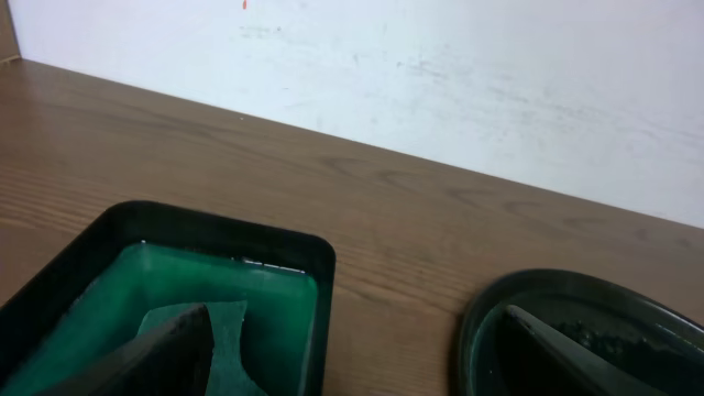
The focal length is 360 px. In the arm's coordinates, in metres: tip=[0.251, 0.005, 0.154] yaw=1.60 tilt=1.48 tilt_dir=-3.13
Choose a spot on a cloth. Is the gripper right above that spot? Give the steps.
Cloth: at (237, 330)
Spot straight below the gripper: below the picture
Offset right in the picture ≈ -0.045 m
Offset up in the picture ≈ 0.092 m
Picture right, in the arm's axes = (cos(yaw), sin(yaw)) = (cos(1.60), sin(1.60)) = (-0.029, 1.000)
Picture up, in the arm's axes = (-sin(yaw), cos(yaw)) = (-1.000, -0.029)
Move = offset right × picture right + offset up × picture up = -0.045 × (-0.029, 1.000) + 0.092 × (-1.000, -0.029) = (-0.091, -0.048) m
Target = tip + move = (0.251, 0.005) + (-0.091, -0.048) = (0.160, -0.043) m
Length of the move = √((-0.091)² + (-0.048)²) = 0.103 m
Lined up (within 0.02 m)? 0.103 ≥ 0.02, so no
